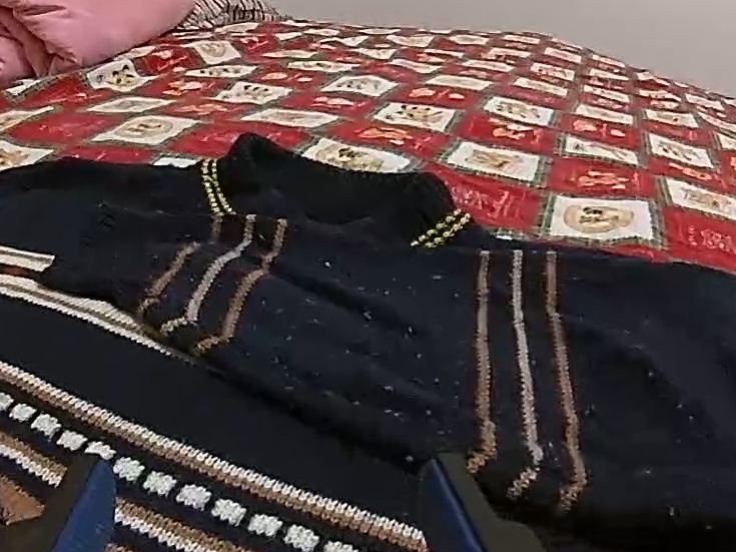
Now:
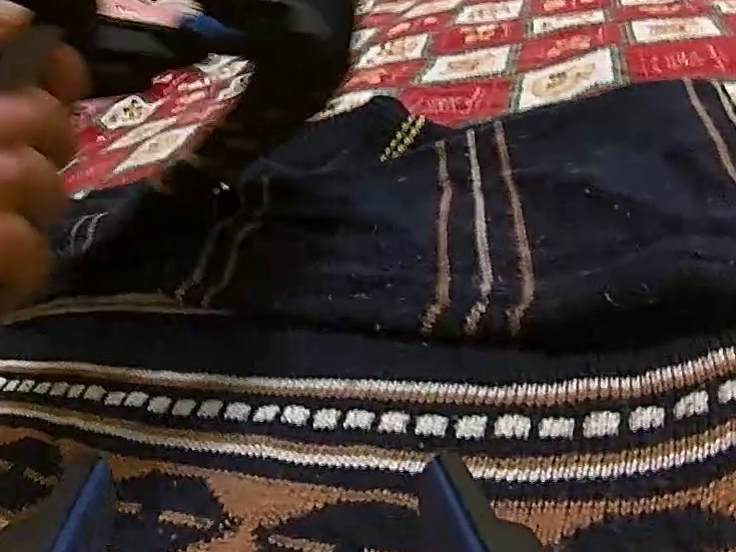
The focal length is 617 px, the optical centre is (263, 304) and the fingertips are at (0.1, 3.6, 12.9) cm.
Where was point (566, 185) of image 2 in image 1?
[622, 357]
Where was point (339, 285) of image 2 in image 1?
[368, 390]
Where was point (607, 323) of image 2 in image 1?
[655, 532]
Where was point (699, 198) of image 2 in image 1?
out of view
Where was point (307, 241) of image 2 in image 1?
[327, 318]
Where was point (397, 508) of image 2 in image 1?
out of view
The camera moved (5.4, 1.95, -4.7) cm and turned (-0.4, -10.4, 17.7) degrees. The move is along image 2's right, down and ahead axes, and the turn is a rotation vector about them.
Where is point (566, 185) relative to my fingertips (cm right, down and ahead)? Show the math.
In image 1: (622, 357)
Lens distortion: too large to triangulate
Depth ≈ 24.1 cm
Right of the camera ≈ 13.2 cm
Down from the camera ≈ -5.2 cm
From the fingertips = (right, down, depth) - fingertips = (13.2, -5.2, 24.1) - (0.1, 3.6, 12.9) = (13.1, -8.8, 11.2) cm
Would the fingertips close on that exact spot? no
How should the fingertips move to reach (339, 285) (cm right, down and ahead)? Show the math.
In image 1: (368, 390)
Lens distortion: small
Without the rotation = (368, 390) rotated by (0.4, 10.4, -17.7) degrees = (509, 334)
Shift in x = 509 - 339 = 170 px
Pixels from centre = 509 - 263 = 246 px
Depth = (focal length · move right - pixels from centre · move ahead) / shift = (617 · 5.4 - 246 · (-4.7)) / 170 = (3331.8 - (-1156.2)) / 170 = 4488 / 170 = 26.4 cm
Right of the camera = (x - centre x) · depth / focal length = (339 - 263) · 26.4 / 617 = 3.3 cm
Down from the camera = (y - centre y) · depth / focal length = (285 - 304) · 26.4 / 617 = -0.8 cm
From the fingertips = (right, down, depth) - fingertips = (3.3, -0.8, 26.4) - (0.1, 3.6, 12.9) = (3.2, -4.4, 13.5) cm
Would the fingertips close on that exact spot? no
